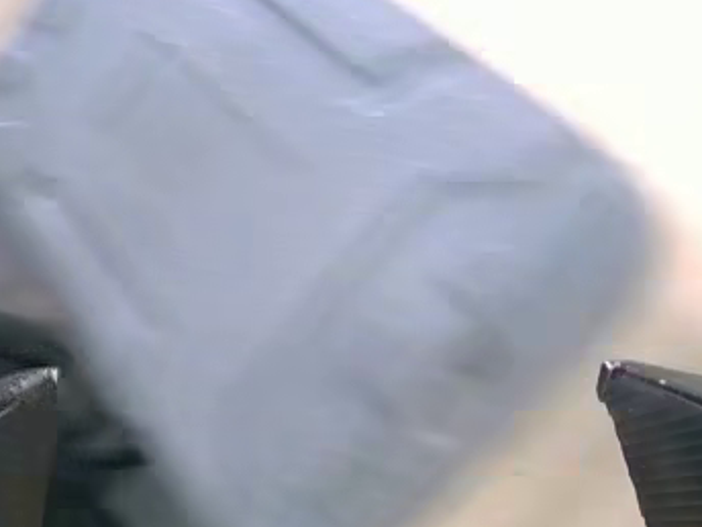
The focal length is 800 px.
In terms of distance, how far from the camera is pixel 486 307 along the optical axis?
0.154 m

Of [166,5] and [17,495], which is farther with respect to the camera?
[166,5]

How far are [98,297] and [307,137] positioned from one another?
2.77 inches

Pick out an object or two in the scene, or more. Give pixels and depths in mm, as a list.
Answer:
- case [296, 231]: 168 mm

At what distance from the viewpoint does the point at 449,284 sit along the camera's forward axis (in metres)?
0.157

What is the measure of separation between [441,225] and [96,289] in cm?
9.4

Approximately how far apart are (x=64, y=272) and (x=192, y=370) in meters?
0.061

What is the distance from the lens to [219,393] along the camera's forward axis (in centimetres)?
16.5

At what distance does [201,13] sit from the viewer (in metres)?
0.209

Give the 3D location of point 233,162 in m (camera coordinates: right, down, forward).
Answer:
(-0.027, -0.023, 0.182)

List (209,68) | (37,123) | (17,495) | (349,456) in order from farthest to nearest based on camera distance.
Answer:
1. (37,123)
2. (209,68)
3. (349,456)
4. (17,495)

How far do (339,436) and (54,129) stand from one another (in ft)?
0.440

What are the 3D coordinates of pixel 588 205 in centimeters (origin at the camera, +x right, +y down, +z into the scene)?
(4.1, -1.0, 14.8)

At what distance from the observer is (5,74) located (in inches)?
9.69

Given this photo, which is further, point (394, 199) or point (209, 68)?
point (209, 68)

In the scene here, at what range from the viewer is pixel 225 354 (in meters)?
0.167

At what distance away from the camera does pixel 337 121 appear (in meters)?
0.176

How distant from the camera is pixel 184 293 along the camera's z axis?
182mm
